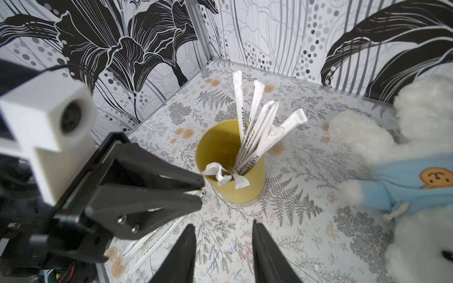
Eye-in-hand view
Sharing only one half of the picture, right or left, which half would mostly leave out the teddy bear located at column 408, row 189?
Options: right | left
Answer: left
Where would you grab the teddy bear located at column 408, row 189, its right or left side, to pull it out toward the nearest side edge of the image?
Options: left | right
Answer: right
